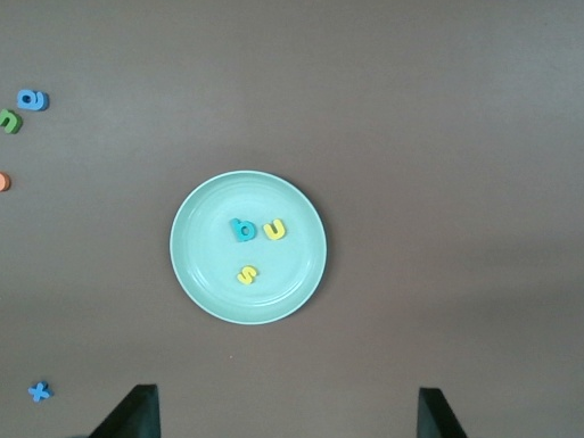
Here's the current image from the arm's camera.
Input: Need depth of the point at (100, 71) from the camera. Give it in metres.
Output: The z-distance from the camera to the point at (100, 71) is 0.573 metres.
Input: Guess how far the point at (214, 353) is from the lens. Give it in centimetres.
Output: Seen from the camera, the point at (214, 353) lies at a depth of 61.0 centimetres.
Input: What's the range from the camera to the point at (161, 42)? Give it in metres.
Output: The point at (161, 42) has a depth from the camera of 0.561 metres.
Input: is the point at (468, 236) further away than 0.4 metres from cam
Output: yes
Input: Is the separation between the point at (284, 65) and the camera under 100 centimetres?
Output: yes
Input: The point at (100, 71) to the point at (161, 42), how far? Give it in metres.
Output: The distance from the point at (100, 71) to the point at (161, 42) is 0.085 metres.
